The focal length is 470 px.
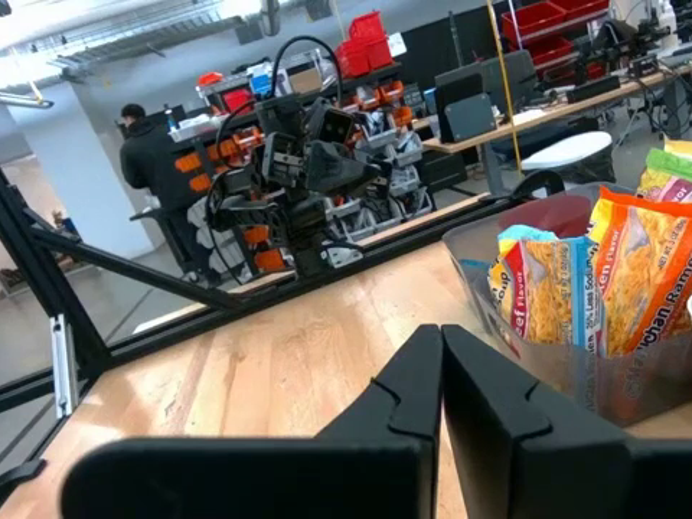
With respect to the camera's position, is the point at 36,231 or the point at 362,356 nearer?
the point at 362,356

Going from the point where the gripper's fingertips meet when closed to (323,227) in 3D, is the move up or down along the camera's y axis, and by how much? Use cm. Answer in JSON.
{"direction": "up", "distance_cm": 7.2}

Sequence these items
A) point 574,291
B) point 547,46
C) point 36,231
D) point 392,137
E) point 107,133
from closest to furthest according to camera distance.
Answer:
1. point 574,291
2. point 36,231
3. point 392,137
4. point 547,46
5. point 107,133

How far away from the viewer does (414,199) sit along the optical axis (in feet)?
8.143

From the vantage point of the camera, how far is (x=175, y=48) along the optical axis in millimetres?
5202

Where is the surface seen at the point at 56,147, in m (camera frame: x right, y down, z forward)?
(-3.082, -1.198, 5.305)

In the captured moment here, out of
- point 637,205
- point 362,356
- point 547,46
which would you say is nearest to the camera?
point 637,205

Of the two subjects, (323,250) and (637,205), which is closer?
(637,205)

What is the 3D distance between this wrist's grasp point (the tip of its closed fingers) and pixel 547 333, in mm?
211

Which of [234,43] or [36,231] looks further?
[234,43]

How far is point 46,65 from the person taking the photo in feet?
16.553

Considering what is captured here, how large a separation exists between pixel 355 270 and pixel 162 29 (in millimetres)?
5207

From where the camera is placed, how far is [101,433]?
56.4 centimetres

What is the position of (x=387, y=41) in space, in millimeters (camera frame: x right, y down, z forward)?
(208, -1083, 2303)

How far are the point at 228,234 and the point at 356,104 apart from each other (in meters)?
1.163

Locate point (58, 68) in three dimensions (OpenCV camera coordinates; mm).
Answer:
(-2947, -1971, 5101)

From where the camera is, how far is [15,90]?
197.73 inches

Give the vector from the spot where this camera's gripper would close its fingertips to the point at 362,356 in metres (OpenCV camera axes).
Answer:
(-0.002, 0.086, 0.396)

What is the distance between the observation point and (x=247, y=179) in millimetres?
784

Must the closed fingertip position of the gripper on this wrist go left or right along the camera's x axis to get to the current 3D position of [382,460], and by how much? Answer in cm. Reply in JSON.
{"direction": "left", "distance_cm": 1.9}

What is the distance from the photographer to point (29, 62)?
16.398 ft

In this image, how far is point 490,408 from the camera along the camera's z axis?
6.4 cm

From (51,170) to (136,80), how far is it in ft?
4.403

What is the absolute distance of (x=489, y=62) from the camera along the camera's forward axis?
2.504 meters

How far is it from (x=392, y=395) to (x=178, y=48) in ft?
19.369

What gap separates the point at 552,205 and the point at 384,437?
1.725ft

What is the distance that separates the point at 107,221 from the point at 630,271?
19.552ft
